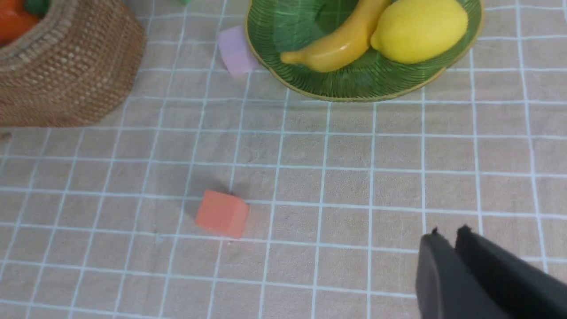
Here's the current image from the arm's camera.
<question>Along the viewing direction, how far away is the surface at <41, 46>, in centimeters?</question>
<answer>About 36 cm</answer>
<question>Range to the surface at <38, 20>, in centimeters?</question>
<answer>About 44 cm</answer>
<question>Looking at this photo, what's the depth of the surface at <235, 57>, in centimeters?</question>
<answer>About 45 cm</answer>
<question>what depth is the surface at <97, 135> at
Answer in centimeters.</question>
<answer>About 48 cm</answer>
<question>How much distance separates the camera from the surface at <259, 194>, in centimeters?</question>
<answer>About 41 cm</answer>
